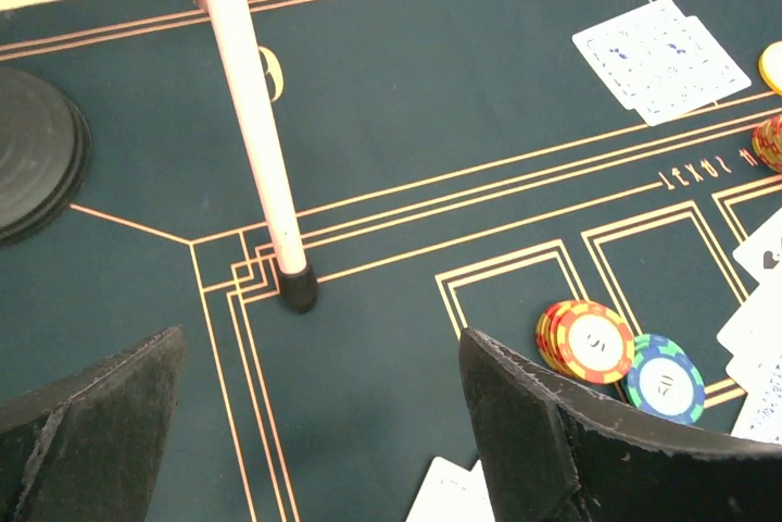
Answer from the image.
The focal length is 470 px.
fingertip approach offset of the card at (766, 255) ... 10 centimetres
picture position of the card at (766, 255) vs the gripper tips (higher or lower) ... higher
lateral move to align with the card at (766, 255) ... 25 centimetres to the right
